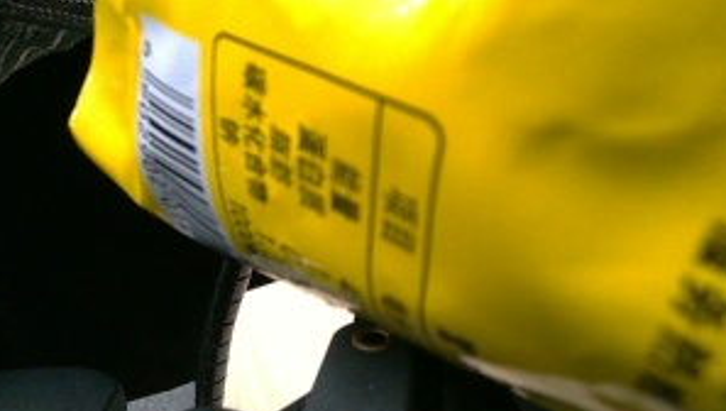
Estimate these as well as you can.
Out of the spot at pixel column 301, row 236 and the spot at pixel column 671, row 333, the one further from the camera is the spot at pixel column 301, row 236.
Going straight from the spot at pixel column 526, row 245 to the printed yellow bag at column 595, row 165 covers 10 mm.
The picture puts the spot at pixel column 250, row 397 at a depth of 316 mm.
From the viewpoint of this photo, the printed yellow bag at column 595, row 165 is 49 mm away.
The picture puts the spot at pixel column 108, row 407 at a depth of 283 mm.
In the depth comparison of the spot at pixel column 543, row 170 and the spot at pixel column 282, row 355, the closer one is the spot at pixel column 543, row 170.
